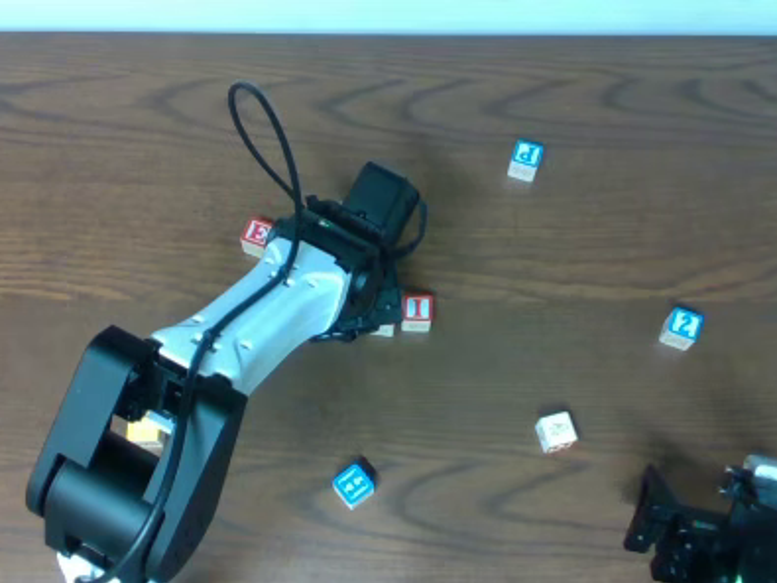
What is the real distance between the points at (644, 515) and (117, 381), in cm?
45.2
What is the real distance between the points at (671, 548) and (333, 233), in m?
0.370
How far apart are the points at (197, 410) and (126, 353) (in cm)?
5.4
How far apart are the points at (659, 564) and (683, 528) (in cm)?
4.4
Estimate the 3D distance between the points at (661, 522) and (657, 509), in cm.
1.7
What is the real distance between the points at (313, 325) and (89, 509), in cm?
20.6
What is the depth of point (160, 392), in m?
0.522
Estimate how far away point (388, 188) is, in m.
0.729
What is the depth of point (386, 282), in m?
0.847
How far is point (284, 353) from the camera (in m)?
0.610
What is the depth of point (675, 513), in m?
0.729
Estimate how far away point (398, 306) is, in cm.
84.4
